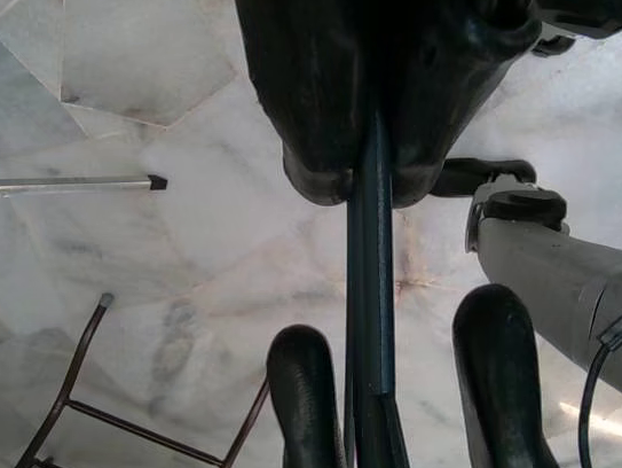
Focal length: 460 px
How far would I have to move to get from the bar at pixel (370, 327) to the surface at (116, 156) in a straight line? Use inches.
Answer:
34.5
How far does the camera sit from the bar at pixel (370, 327)? Use inches.
Answer:
3.3
Who is nearer to the camera, the surface at (293, 290) or the surface at (471, 358)?
Answer:
surface at (471, 358)
Is the surface at (504, 364) at a shallower depth than the surface at (116, 156)? Reply YES or NO.
Answer:
YES
Would you say the surface at (138, 359) sits under 100 inches away from the camera? Reply YES or NO.
Answer:
YES
Estimate the distance that separates the surface at (170, 117) and the surface at (25, 205). Use inches.
Answer:
14.7
